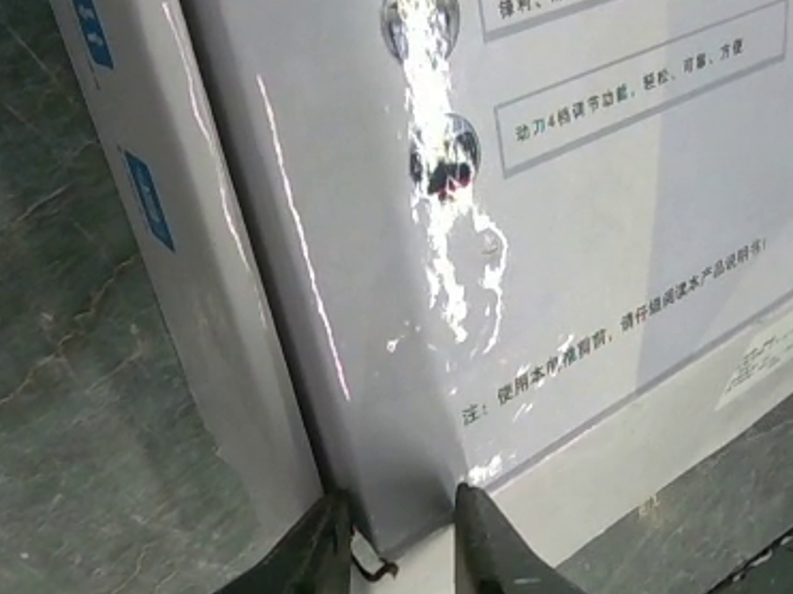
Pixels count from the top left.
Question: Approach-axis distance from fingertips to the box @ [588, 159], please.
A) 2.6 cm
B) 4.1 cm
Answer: B

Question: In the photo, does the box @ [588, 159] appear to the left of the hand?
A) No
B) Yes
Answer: A

